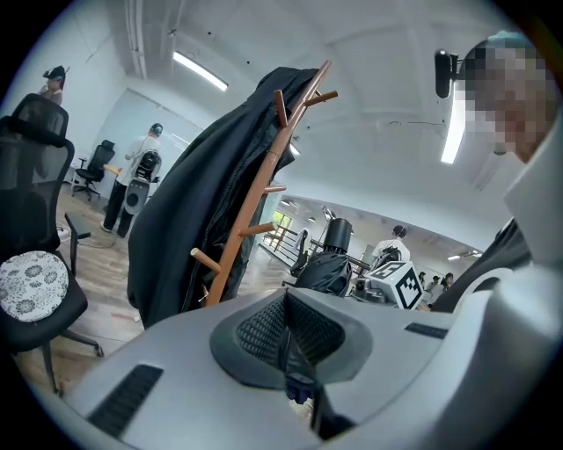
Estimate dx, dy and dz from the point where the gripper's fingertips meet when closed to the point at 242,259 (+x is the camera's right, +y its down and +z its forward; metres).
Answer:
(-0.117, 0.043, 0.235)

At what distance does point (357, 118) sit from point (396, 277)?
338.0 centimetres

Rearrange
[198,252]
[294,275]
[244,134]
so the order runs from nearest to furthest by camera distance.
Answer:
[198,252] → [244,134] → [294,275]

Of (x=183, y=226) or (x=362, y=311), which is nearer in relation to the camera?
(x=362, y=311)

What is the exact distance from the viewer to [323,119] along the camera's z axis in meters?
2.627

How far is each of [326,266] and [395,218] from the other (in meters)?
3.387

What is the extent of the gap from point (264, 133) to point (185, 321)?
357 mm

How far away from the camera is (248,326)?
60mm

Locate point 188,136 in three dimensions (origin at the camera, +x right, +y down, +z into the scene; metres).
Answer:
(-2.364, -2.206, 2.565)

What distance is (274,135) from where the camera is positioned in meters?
0.288

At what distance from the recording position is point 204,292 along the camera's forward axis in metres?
0.308

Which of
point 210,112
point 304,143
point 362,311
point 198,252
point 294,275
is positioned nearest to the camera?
point 362,311

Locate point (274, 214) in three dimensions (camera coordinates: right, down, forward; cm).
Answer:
(-31.5, -33.2, 473.9)

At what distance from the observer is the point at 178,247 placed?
0.257m

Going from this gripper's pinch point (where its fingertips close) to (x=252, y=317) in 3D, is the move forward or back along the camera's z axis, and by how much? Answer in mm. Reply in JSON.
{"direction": "back", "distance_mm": 46}

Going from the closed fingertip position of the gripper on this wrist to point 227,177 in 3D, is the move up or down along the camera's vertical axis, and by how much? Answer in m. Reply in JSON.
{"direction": "up", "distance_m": 0.164}

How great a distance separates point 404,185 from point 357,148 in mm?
1461

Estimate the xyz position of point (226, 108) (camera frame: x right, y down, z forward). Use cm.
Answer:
(-154.4, -318.4, 279.7)

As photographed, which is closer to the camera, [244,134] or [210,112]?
[244,134]

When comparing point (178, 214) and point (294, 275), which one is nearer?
point (178, 214)

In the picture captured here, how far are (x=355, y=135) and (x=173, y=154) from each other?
438.6 centimetres

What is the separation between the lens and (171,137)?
90.99 inches

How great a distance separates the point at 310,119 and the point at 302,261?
3372mm

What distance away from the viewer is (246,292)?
1.741 metres

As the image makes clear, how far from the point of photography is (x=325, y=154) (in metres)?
3.613

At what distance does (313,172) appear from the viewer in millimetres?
4230

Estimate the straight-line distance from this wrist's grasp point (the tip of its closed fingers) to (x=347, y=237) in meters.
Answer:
0.129
